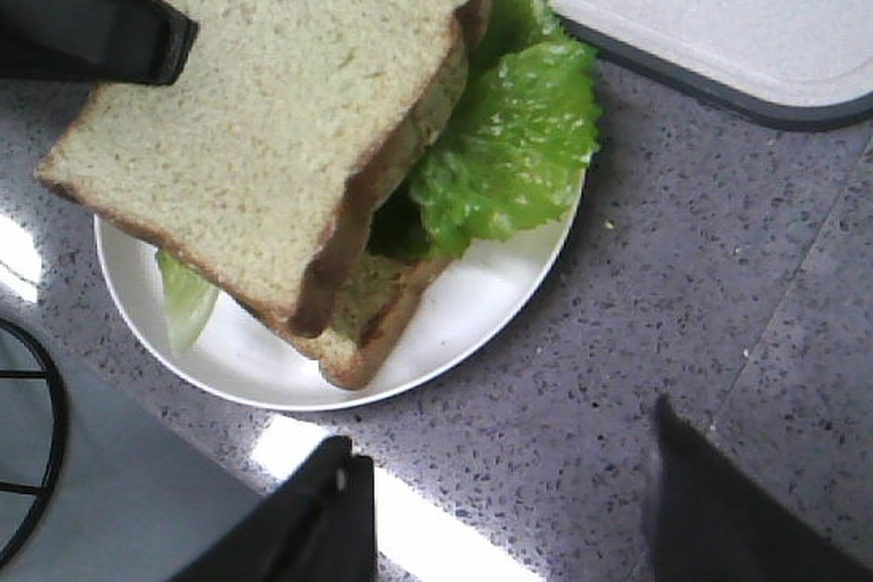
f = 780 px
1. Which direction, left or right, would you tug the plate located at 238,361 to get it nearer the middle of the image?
Right
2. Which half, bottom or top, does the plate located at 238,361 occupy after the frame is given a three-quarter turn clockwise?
Bottom
